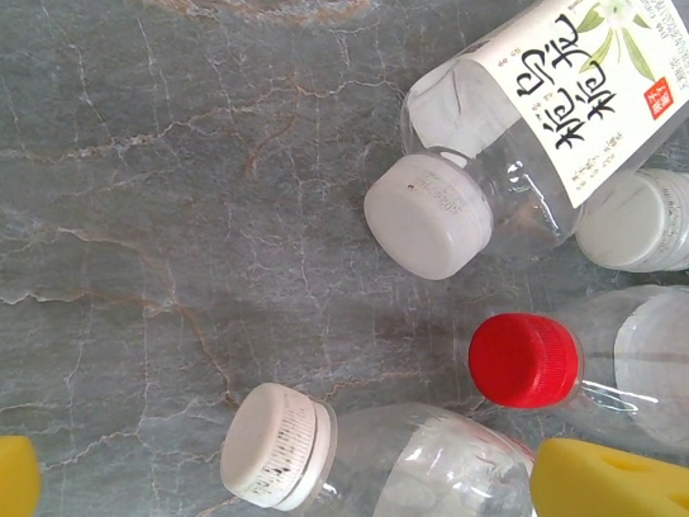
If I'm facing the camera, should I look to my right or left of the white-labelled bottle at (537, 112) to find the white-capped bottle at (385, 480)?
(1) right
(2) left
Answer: 1
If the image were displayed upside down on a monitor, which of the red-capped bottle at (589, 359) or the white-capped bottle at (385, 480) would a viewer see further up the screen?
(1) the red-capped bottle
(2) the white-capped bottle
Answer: 2
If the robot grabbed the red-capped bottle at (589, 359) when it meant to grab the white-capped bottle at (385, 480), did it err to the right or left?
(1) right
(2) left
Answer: 1
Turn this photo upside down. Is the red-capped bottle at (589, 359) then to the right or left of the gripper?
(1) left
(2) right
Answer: 1
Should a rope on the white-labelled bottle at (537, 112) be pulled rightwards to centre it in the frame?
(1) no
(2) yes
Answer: 1
